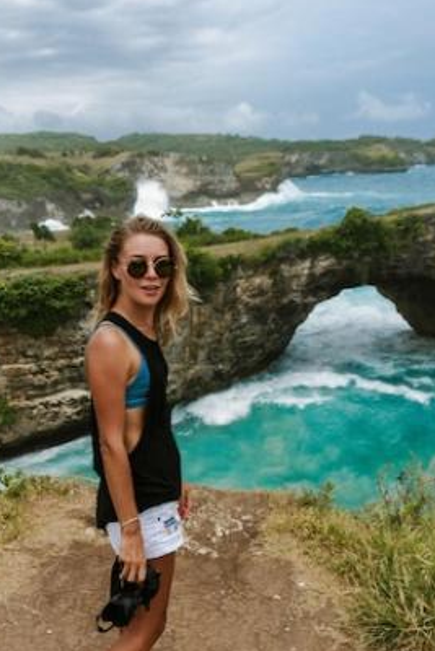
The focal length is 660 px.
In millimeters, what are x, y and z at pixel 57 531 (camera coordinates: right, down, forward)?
(-1572, 2030, 6323)

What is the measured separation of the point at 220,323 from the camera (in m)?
23.3

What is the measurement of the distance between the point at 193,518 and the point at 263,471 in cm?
1402

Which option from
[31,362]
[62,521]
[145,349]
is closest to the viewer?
[145,349]

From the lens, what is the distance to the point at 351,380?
27358mm

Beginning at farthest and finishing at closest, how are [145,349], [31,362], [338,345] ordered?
[338,345] → [31,362] → [145,349]

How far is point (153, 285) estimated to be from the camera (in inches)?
122

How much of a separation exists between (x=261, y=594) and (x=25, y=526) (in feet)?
8.28

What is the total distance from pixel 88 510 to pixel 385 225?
2081cm

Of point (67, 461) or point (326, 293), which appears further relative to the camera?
point (326, 293)

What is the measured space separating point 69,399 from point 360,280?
12.2 meters

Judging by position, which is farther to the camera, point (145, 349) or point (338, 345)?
point (338, 345)

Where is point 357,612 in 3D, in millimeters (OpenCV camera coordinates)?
(1009, 2072, 4716)

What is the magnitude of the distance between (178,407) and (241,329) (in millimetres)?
3692

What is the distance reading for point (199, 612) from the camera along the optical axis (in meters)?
5.00

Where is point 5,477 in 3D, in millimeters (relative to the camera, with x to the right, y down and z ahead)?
(-2331, 1676, 7066)

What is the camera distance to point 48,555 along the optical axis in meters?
5.85

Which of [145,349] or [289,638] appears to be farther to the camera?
[289,638]

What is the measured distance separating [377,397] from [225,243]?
327 inches

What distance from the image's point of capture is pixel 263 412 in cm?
2424

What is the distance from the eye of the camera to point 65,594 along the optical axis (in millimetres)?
5224

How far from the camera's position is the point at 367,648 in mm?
4457

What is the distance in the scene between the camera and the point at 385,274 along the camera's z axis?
86.3ft
